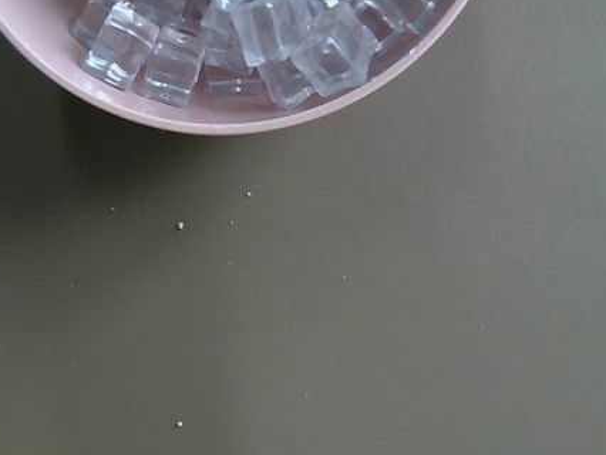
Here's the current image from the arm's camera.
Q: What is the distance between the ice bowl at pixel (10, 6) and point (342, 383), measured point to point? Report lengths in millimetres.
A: approx. 223 mm
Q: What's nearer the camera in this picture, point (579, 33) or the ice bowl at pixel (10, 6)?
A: the ice bowl at pixel (10, 6)
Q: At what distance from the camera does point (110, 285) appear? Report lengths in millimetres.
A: approx. 329 mm
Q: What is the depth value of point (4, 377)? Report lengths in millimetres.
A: approx. 333 mm
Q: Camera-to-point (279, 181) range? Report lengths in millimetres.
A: approx. 324 mm
